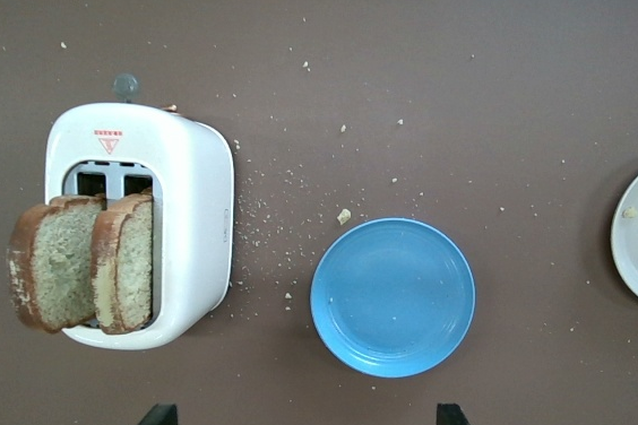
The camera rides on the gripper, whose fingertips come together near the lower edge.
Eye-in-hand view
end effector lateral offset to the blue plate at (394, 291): right by 0.081 metres
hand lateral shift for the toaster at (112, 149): left by 0.179 metres
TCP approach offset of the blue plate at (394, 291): 0.378 metres
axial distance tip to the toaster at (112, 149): 0.216 metres
